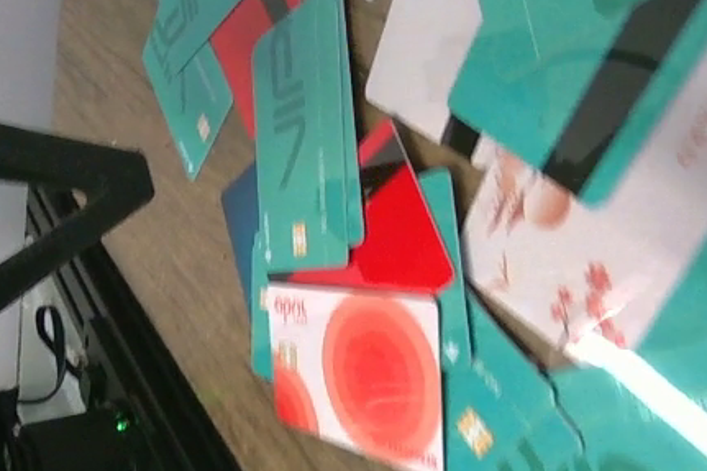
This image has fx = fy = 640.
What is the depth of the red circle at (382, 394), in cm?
20.7
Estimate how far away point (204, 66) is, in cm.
28.2
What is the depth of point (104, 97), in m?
0.39
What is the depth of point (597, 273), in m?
0.14
